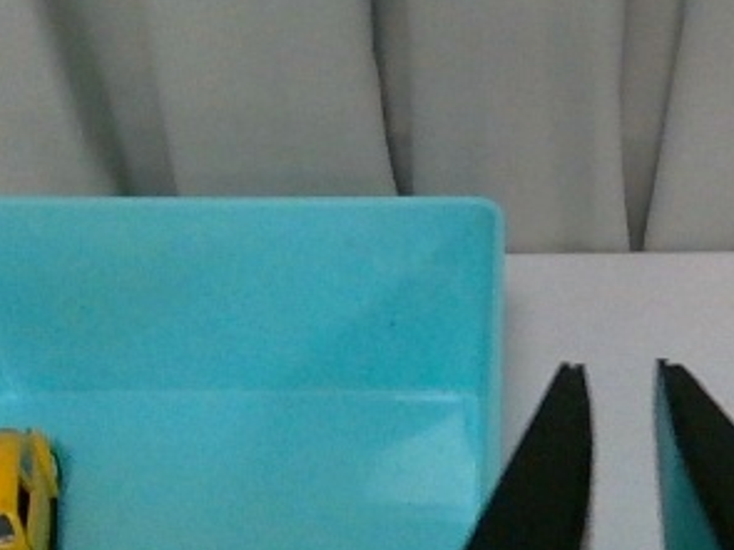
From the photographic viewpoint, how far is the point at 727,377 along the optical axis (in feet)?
1.496

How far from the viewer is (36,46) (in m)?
0.472

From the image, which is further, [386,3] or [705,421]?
[386,3]

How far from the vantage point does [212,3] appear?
1.483 ft

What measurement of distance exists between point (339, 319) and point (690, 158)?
0.652ft

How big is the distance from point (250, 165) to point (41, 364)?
0.132 m

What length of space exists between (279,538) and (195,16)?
0.752 feet

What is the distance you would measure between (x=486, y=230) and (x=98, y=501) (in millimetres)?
193

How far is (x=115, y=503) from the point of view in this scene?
1.418 feet

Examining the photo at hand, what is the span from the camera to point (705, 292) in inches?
19.93

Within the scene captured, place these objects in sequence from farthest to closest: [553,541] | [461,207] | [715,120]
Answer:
[715,120] → [461,207] → [553,541]

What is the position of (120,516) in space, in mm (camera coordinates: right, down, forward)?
(-96, 95, 427)

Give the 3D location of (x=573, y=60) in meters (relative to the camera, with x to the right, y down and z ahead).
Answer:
(0.098, -0.101, 0.458)

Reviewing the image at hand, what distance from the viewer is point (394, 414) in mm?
448

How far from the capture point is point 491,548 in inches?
2.93

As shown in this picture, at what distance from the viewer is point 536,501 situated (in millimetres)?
79

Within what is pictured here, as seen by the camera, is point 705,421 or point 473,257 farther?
point 473,257

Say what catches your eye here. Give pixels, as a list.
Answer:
- open turquoise plastic bin [220, 272]
